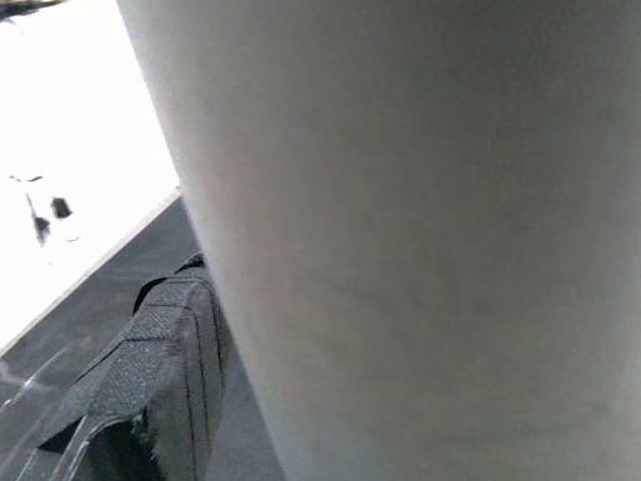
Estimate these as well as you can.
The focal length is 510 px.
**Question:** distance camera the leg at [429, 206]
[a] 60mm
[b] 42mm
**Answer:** b

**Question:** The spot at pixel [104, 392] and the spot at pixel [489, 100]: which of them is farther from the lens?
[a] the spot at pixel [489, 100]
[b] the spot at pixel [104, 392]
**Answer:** b

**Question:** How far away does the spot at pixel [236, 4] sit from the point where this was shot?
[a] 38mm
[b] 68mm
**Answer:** a

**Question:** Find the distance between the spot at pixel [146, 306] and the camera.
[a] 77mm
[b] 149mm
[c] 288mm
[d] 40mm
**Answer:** a

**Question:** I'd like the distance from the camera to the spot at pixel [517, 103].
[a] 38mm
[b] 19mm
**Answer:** a

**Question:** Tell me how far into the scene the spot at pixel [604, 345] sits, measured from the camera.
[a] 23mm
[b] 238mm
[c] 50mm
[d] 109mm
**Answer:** c

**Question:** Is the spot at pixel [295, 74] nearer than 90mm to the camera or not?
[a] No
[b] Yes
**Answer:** b

